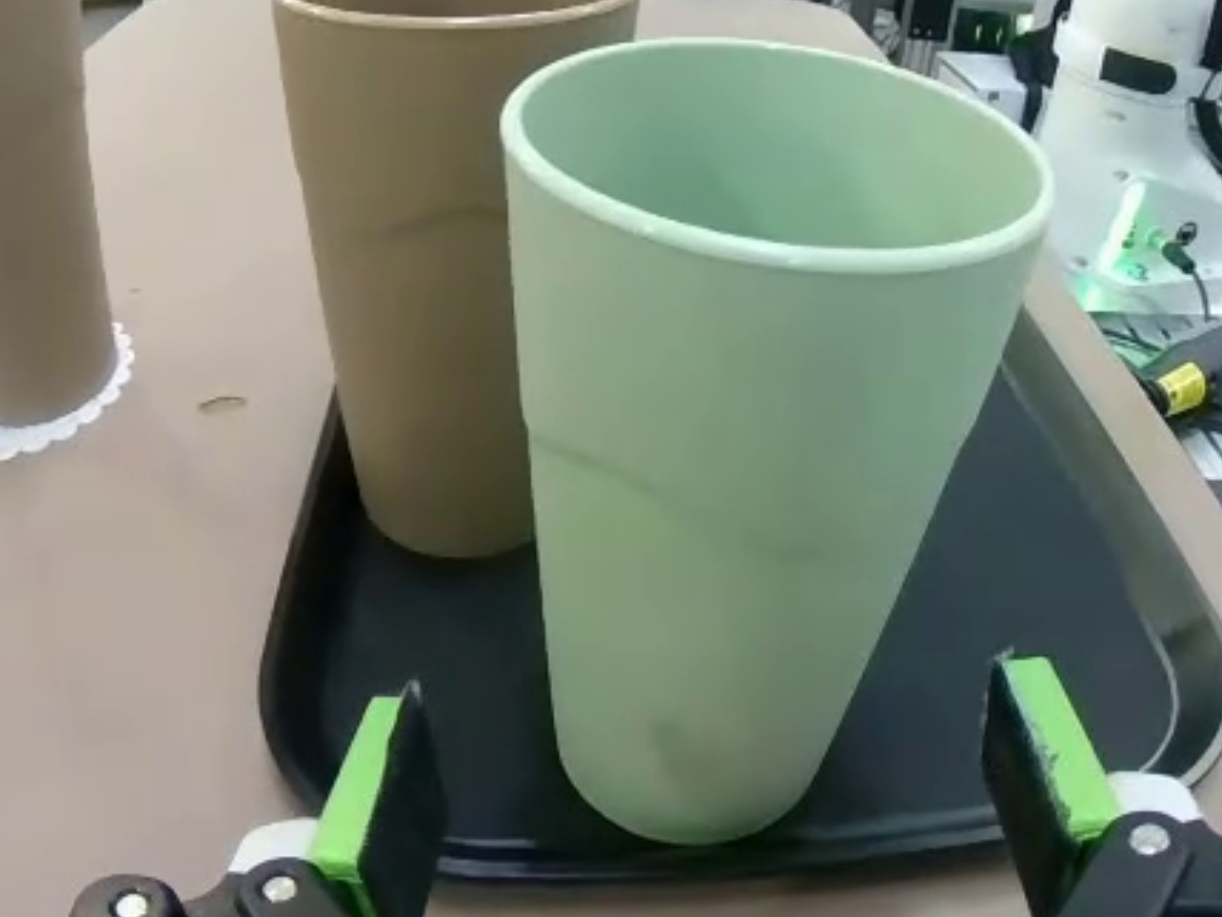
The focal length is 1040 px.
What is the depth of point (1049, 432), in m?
0.362
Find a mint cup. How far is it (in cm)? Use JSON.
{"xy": [769, 421], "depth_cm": 13.7}
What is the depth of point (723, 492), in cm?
14.6
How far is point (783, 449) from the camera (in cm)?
14.0
